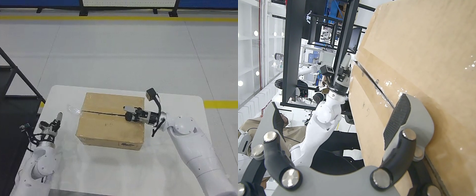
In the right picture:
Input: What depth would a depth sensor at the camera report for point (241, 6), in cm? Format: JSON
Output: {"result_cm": 282.5}
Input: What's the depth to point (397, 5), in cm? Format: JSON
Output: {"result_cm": 17.4}
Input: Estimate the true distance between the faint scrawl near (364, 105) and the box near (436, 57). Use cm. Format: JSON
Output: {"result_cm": 15.4}
